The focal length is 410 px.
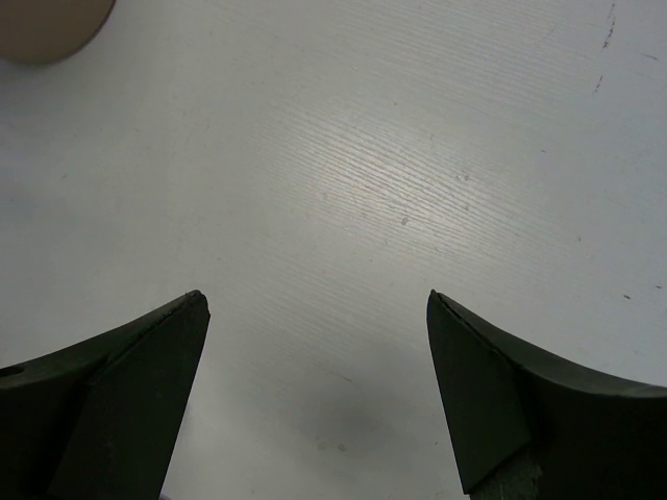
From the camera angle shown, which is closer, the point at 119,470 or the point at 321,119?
the point at 119,470

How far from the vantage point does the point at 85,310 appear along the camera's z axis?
1.149ft

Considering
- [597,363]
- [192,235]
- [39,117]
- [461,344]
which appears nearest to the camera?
[461,344]

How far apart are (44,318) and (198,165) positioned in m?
0.195

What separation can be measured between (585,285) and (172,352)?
28.6 centimetres

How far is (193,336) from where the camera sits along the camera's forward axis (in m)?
0.135

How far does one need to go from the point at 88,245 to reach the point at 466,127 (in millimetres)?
329

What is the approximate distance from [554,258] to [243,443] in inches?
10.94

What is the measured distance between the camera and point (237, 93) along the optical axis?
33.5 cm

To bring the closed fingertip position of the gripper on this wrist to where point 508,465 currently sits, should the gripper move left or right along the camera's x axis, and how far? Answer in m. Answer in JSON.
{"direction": "right", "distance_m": 0.042}

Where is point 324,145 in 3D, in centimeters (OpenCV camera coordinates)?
(-0.7, -8.8, 32.2)

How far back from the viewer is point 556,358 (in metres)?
0.087

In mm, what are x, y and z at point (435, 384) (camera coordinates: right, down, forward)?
(76, 96, 304)

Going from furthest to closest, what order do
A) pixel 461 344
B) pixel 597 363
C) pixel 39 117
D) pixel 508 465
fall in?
pixel 39 117 > pixel 597 363 > pixel 461 344 > pixel 508 465

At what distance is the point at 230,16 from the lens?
338 millimetres

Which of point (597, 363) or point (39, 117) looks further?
point (39, 117)

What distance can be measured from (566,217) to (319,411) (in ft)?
0.772

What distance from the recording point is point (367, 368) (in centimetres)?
31.2

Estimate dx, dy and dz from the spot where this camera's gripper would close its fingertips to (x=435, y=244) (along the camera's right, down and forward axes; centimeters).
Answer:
(8.3, -2.6, 15.8)

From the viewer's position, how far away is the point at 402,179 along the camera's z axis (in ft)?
1.025

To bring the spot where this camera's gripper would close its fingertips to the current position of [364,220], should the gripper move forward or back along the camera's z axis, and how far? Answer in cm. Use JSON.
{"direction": "forward", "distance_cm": 16.7}

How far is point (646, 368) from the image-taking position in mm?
283

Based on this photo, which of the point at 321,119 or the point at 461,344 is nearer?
the point at 461,344

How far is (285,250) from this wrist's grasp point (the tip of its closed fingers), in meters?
0.180

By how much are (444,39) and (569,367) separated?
0.981 feet

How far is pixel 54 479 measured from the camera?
2.78 inches

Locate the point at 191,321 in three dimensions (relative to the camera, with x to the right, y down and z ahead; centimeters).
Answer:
(-4.6, 2.1, 13.2)
